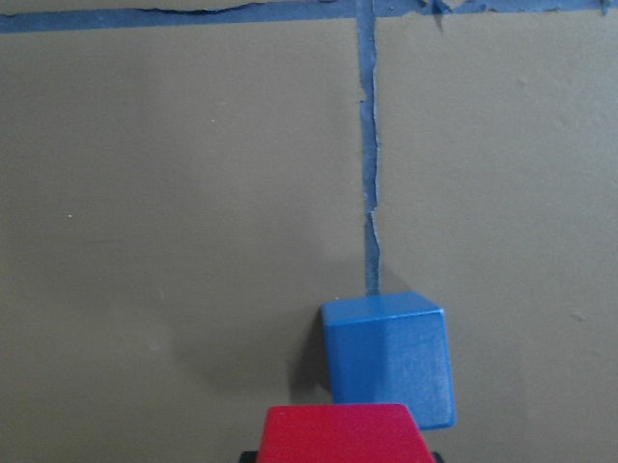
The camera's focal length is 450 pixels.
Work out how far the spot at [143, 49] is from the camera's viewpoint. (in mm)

About 230 mm.

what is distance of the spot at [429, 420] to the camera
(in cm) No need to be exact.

I'd estimate 19 cm.

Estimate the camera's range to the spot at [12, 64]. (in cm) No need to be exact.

23 cm, roughly.

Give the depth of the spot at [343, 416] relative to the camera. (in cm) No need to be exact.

The camera is 15 cm from the spot at [343, 416].

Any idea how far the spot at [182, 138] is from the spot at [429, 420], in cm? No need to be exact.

~18 cm

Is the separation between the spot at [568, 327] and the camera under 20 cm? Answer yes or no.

No

